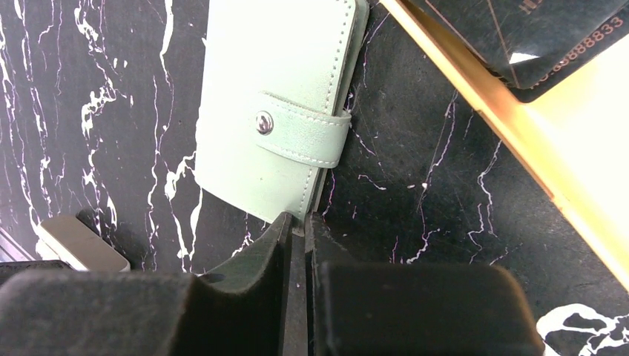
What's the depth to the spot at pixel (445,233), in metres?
about 0.127 metres
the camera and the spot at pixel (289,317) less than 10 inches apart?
yes
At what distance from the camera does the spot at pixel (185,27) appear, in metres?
about 0.176 metres
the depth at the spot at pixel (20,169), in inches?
about 13.7 inches
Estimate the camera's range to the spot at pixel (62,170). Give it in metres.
about 0.294 metres
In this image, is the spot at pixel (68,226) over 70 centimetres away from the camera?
no
